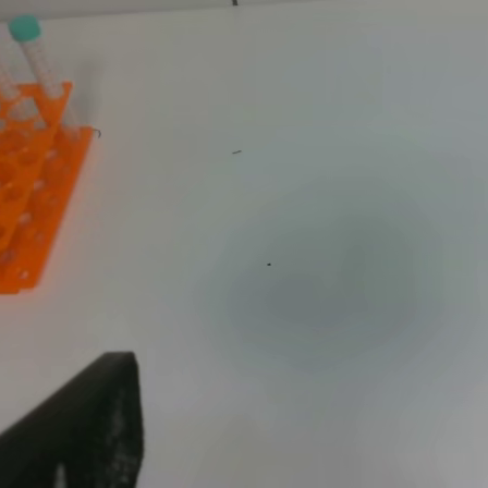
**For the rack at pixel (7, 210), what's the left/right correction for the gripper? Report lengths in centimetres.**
left 20

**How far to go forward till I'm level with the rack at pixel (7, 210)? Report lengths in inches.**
13

